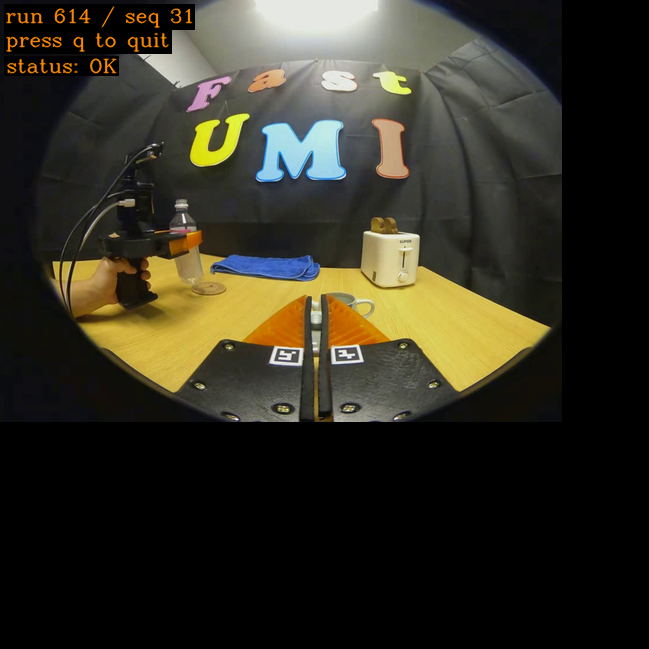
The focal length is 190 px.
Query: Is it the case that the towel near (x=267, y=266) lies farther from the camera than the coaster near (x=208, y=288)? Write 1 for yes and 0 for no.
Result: 1
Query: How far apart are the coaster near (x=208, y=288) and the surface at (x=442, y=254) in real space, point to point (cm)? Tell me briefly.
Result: approx 79 cm
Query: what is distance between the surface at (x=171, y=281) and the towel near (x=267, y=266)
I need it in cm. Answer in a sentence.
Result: That's roughly 31 cm.
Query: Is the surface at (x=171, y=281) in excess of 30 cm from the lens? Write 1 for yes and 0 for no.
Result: 1
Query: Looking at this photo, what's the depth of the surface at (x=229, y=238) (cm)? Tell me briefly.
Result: 75 cm.
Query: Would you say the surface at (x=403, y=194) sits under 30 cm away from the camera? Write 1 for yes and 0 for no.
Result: 0
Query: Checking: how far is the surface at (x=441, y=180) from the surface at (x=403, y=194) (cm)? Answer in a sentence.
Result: The distance is about 19 cm.
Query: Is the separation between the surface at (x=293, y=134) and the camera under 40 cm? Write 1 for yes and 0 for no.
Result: 0
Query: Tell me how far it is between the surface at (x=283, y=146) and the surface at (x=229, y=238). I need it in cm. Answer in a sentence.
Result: That's roughly 48 cm.
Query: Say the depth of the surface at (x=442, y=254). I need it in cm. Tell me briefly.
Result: Estimated at 49 cm.
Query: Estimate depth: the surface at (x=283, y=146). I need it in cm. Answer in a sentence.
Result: It's 72 cm away.
